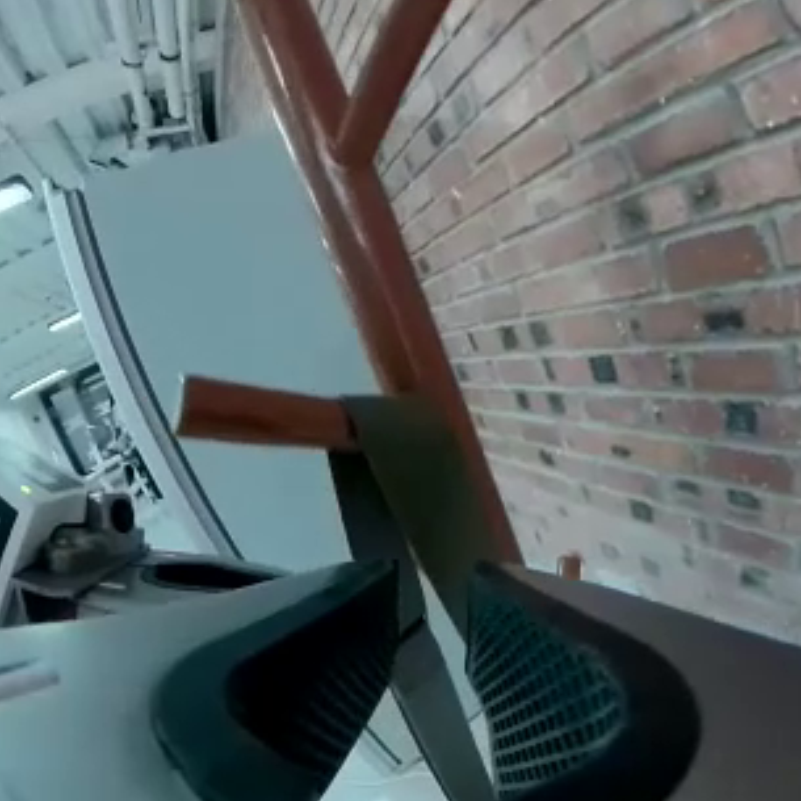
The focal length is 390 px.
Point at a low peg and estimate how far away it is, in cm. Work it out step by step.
Pixel: (261, 416)
Opposite edges: (182, 406), (352, 424)
Size in the image = sqrt((352 - 182)^2 + (424 - 406)^2) = 171 px
Physical size: about 4.9 cm
Depth = focal length * physical size / size in the image = 390 * 4.9 / 171 = 11.2 cm
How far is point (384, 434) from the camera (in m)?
0.121
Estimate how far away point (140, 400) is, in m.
0.547
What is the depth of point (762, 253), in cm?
28.3
